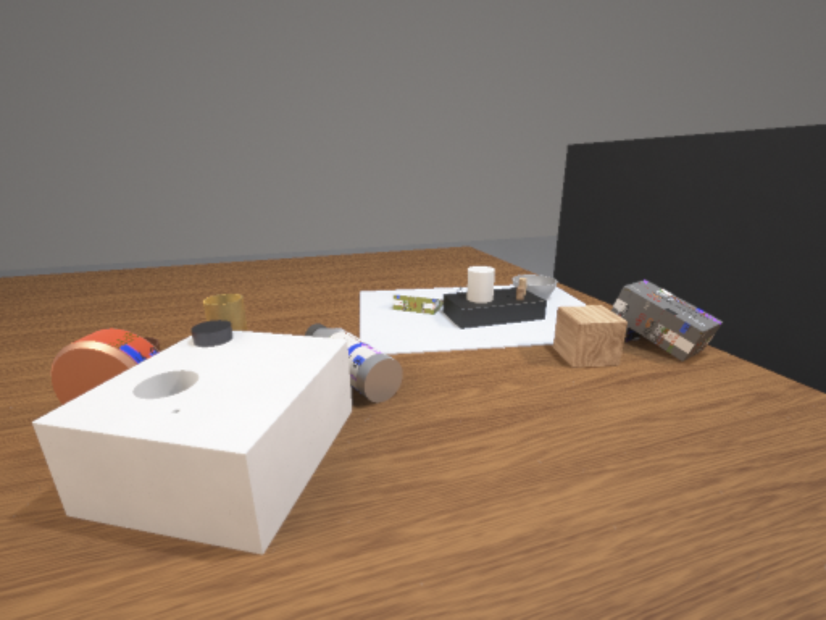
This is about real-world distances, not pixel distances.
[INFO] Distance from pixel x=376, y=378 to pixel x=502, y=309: 255 mm
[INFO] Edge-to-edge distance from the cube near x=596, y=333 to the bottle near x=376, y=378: 195 mm
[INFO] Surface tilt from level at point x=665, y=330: 90°
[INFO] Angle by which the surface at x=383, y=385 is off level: 90°
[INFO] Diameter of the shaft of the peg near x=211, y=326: 32 mm
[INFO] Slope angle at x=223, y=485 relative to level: 90°
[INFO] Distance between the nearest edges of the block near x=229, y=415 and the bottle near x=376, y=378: 11 mm
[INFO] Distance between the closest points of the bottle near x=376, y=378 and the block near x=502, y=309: 161 mm
